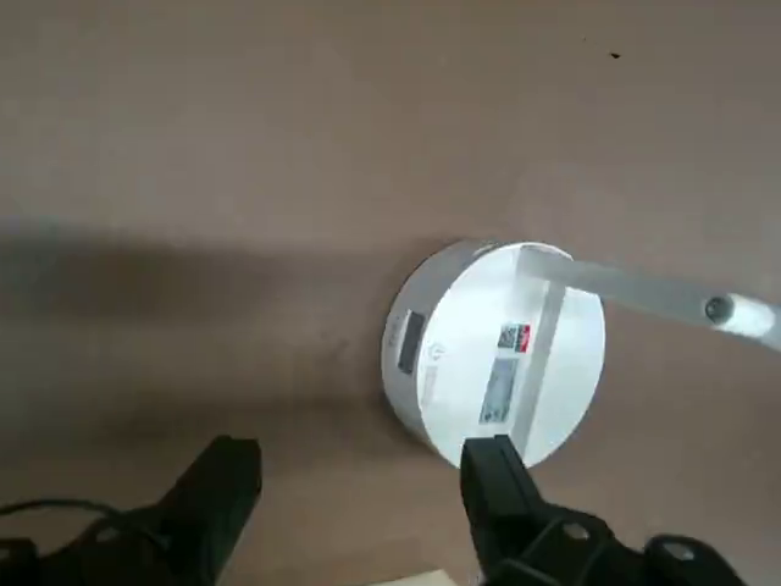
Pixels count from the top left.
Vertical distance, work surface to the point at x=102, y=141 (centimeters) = 0.0
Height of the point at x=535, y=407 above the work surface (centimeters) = 3.5
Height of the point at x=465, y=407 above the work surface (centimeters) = 3.5
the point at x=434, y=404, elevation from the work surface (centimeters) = 3.6
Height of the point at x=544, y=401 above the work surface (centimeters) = 3.6
